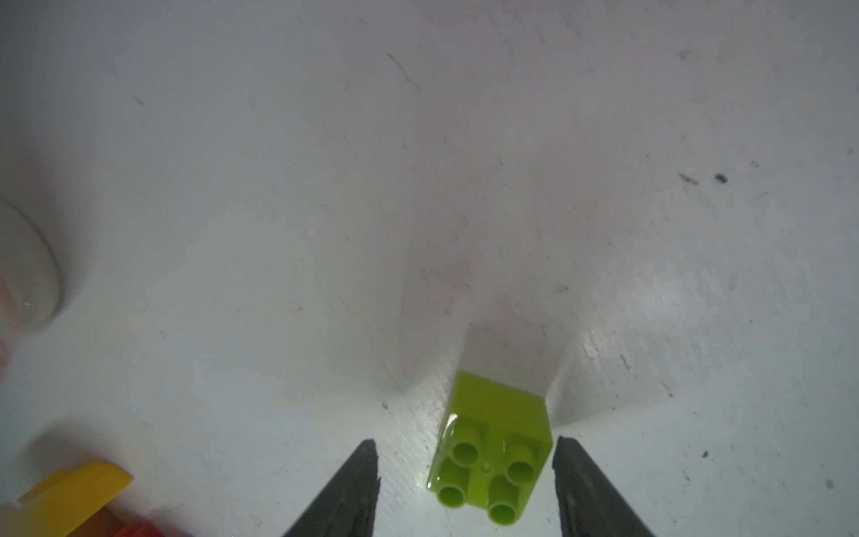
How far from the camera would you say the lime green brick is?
8.7 cm
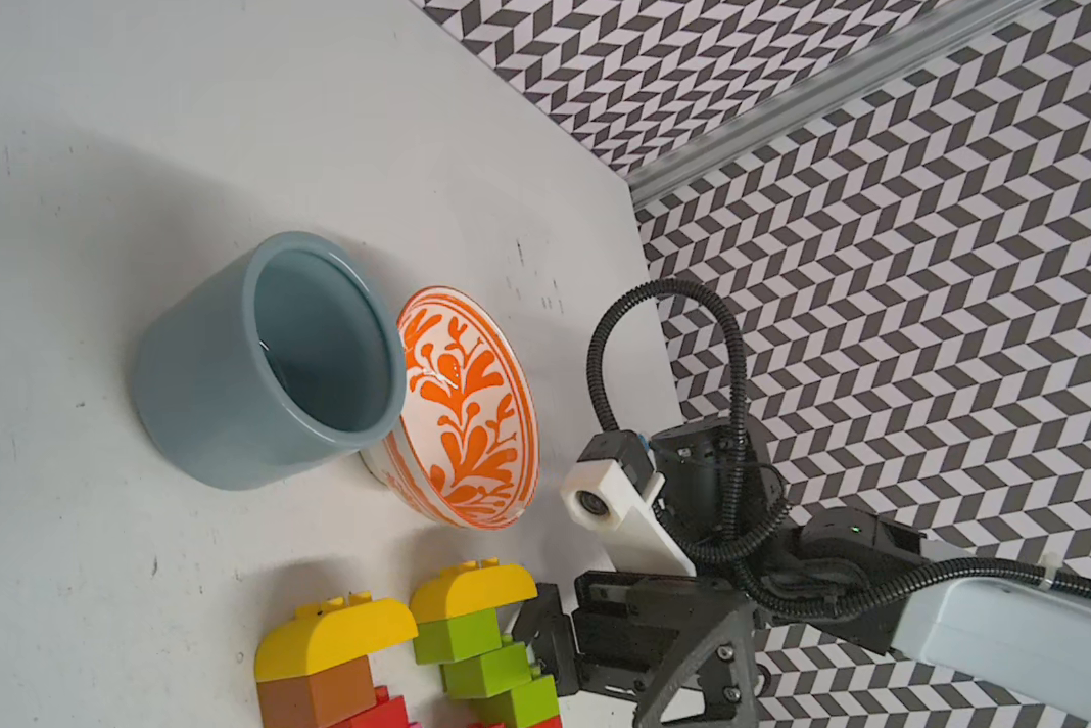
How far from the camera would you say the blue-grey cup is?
22.5 cm
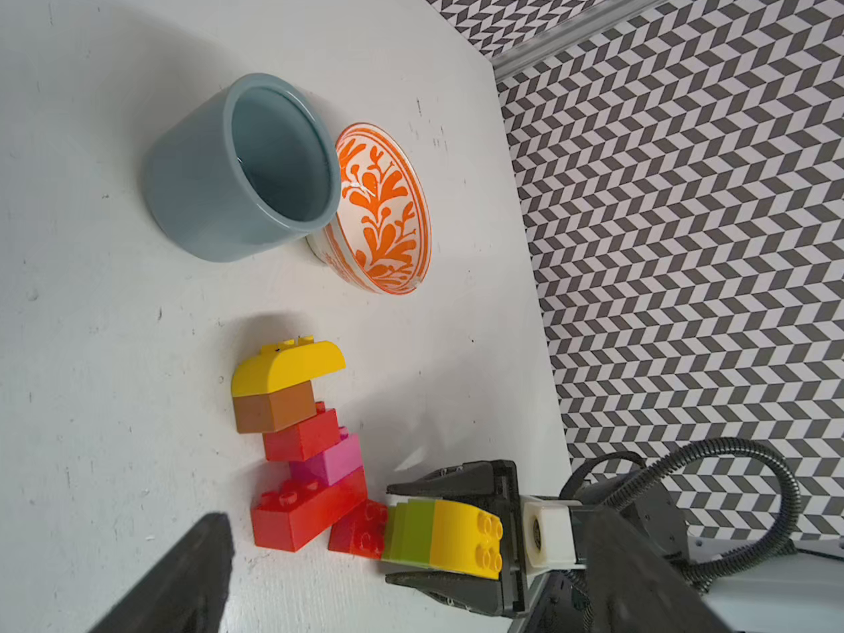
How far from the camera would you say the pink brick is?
27.6 cm
